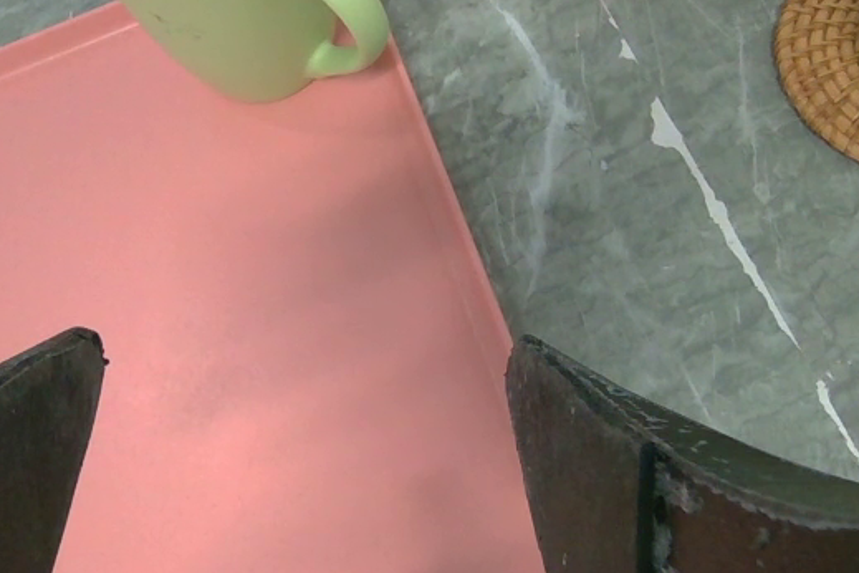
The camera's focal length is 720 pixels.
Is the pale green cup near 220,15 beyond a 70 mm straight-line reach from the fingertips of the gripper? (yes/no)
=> yes
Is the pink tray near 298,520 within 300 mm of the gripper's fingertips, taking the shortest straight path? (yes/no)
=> yes
